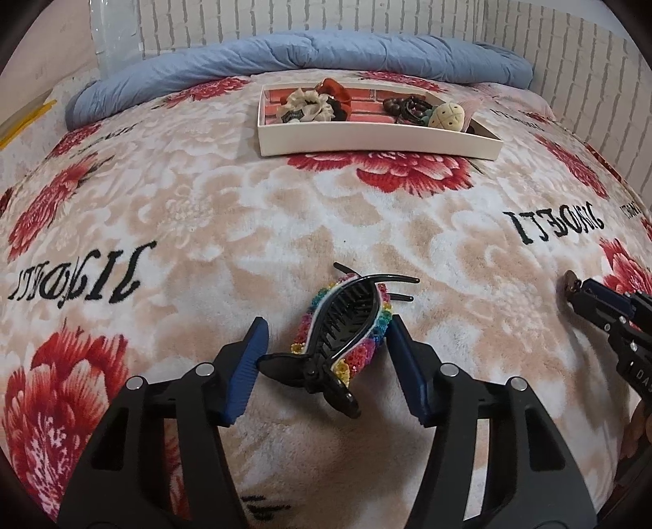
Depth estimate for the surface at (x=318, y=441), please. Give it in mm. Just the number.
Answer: 88
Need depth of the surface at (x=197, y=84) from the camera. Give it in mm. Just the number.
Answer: 590
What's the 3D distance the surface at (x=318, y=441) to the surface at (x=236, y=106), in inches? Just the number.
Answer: 19.1
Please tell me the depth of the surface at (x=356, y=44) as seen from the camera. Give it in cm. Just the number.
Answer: 61.9
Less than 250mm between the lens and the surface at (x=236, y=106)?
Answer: No.
